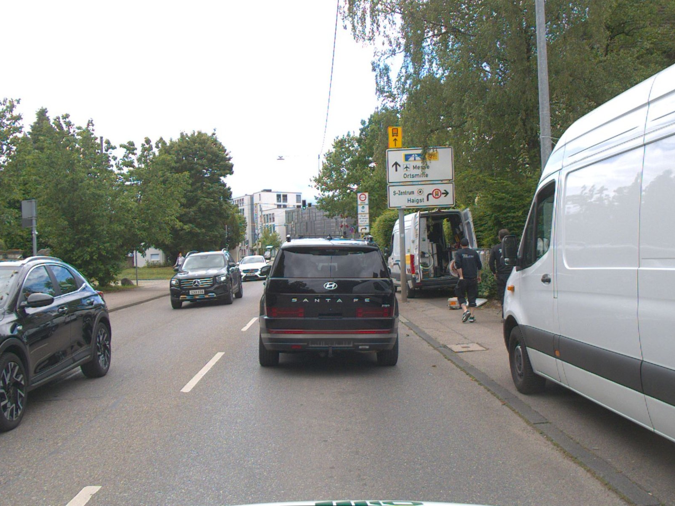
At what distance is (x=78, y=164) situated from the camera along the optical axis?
29.0m

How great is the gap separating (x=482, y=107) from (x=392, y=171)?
404 centimetres

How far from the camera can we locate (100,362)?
28.9ft

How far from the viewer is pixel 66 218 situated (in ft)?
99.4

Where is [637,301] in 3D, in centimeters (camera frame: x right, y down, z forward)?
(200, 31, 457)

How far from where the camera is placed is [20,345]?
6116 mm

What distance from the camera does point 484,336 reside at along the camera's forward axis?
38.8 ft

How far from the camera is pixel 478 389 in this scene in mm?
7763

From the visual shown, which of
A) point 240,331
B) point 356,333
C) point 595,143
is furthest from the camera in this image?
point 240,331

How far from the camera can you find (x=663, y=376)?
4.26 metres

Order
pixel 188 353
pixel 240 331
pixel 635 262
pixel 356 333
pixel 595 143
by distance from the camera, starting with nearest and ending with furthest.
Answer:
pixel 635 262 → pixel 595 143 → pixel 356 333 → pixel 188 353 → pixel 240 331

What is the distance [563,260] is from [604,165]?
1.04m

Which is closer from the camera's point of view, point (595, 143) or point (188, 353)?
point (595, 143)

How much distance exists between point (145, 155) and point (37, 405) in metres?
26.8

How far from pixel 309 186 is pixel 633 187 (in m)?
56.2

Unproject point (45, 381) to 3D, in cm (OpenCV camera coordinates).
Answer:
(-293, 123, 683)

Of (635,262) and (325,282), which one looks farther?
(325,282)

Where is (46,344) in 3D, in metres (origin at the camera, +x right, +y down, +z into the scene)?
(-2.89, 0.86, 6.75)

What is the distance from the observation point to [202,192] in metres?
60.5

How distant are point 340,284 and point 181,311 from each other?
39.3 ft

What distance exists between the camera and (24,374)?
6.26 metres

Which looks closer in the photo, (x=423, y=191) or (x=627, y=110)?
(x=627, y=110)

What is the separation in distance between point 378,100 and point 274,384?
14541mm
